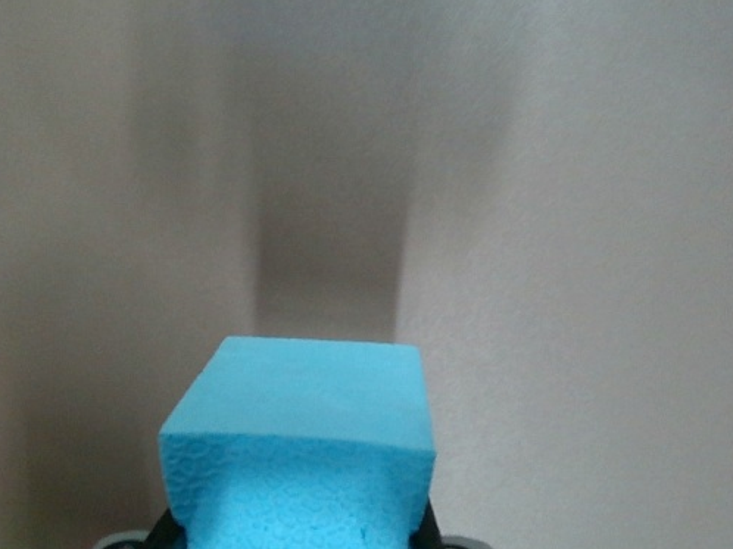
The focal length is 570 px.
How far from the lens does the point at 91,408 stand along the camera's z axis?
0.866 feet

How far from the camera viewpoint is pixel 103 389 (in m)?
0.261

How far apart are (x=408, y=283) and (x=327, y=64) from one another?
9.2 cm

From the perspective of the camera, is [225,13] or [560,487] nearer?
[225,13]

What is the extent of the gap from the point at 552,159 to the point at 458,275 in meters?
0.058

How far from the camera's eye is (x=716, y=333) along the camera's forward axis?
0.235m

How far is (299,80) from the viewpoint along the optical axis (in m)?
0.226

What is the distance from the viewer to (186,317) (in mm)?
250

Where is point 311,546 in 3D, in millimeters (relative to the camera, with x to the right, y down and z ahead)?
(-12, 60, 120)

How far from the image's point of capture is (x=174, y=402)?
0.260 m

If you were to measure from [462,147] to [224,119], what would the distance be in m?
0.096

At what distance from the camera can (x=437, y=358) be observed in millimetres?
246

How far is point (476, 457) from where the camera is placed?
25.5 centimetres

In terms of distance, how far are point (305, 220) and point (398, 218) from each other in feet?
0.125

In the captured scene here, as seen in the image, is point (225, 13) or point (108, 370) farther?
point (108, 370)

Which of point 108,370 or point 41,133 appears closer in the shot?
point 41,133

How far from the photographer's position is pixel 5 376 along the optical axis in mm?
264

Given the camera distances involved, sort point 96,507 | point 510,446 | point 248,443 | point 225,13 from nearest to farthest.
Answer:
point 248,443, point 225,13, point 510,446, point 96,507

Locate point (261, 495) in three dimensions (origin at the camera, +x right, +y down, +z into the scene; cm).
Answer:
(-2.2, 4.7, 11.8)

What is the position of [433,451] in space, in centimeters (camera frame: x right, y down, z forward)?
(1.4, 3.6, 11.6)

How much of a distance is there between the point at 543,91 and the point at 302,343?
5.32 inches

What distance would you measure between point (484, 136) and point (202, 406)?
154 millimetres

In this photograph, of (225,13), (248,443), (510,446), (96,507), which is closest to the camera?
(248,443)
